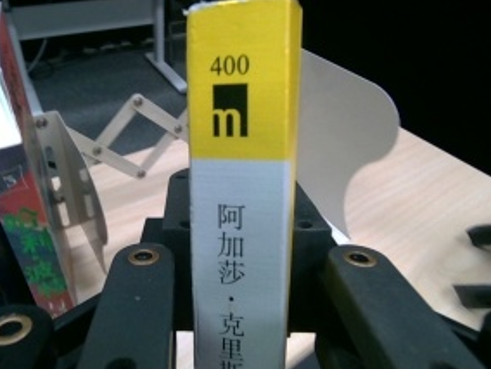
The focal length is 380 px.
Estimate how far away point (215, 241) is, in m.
0.068
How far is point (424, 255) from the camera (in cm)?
41.0
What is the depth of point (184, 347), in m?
0.318
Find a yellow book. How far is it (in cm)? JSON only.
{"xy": [244, 30], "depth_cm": 5.8}
